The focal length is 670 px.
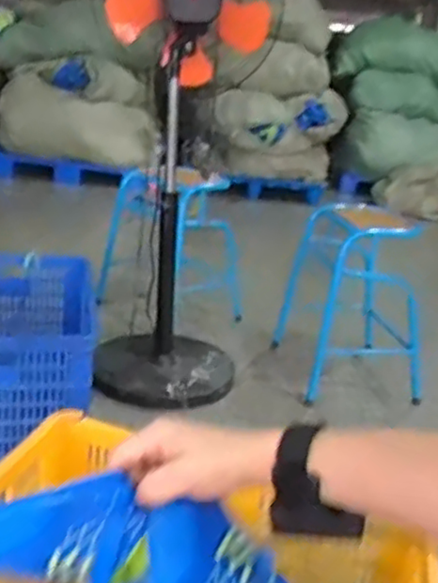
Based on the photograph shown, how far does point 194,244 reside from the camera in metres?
2.260

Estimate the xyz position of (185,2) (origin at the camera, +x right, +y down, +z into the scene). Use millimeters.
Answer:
(-81, -704, 1621)

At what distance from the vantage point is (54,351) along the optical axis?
141.7cm

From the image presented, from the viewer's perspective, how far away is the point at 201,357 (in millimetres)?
1967

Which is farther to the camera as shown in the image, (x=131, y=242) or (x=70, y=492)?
(x=131, y=242)

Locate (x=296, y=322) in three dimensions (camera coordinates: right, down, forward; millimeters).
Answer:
(256, 101, 2189)

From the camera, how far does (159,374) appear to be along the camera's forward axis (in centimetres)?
190.6

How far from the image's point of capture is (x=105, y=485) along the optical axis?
0.484 meters

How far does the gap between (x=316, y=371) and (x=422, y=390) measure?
1.040 ft

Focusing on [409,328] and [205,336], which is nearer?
[409,328]

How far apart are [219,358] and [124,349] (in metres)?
0.274

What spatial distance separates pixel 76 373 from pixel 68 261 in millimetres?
494

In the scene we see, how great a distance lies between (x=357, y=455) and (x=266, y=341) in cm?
207.4

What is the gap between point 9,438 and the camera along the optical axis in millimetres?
1427

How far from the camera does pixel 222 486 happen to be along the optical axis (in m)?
0.473

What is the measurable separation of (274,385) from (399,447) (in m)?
1.435

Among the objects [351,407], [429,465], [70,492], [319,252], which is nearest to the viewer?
[429,465]

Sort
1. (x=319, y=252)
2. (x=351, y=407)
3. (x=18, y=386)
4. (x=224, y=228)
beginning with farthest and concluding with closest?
1. (x=224, y=228)
2. (x=319, y=252)
3. (x=351, y=407)
4. (x=18, y=386)

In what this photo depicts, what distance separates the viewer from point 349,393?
1.823 m

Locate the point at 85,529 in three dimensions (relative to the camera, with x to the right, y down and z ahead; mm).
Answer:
(-97, 172, 486)

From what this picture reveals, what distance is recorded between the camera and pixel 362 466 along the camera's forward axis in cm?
42.4

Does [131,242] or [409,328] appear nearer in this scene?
[409,328]

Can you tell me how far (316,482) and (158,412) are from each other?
4.538ft
